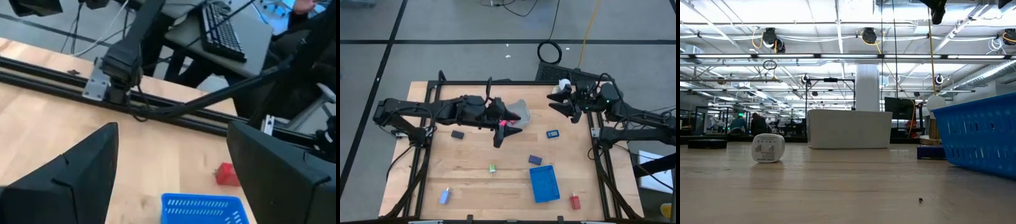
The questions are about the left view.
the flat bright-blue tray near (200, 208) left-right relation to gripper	right
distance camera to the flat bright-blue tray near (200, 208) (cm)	46
